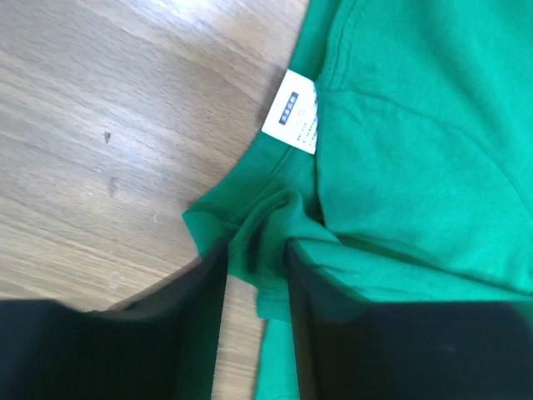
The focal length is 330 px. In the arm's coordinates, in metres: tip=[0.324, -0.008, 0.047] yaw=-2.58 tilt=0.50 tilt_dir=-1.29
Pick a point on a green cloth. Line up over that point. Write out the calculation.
Green cloth: at (410, 206)
Going straight down, the gripper lands at: (250, 216)
Gap right in the picture: about 0.093 m
Gap up in the picture: about -0.003 m
Picture right, in the arm's axes = (cos(yaw), sin(yaw)) = (cos(-2.58), sin(-2.58)) = (-0.846, -0.533)
Picture up, in the arm's axes = (-sin(yaw), cos(yaw)) = (0.533, -0.846)
Move = gap right * picture right + gap up * picture up = 0.093 * (-0.846, -0.533) + (-0.003) * (0.533, -0.846) = (-0.080, -0.047) m
Goal = tip + move = (0.324, -0.008) + (-0.080, -0.047) = (0.244, -0.055) m
Distance to move = sqrt((-0.080)^2 + (-0.047)^2) = 0.093 m
Lined up already (within 0.02 m)? 0.093 >= 0.02, so no
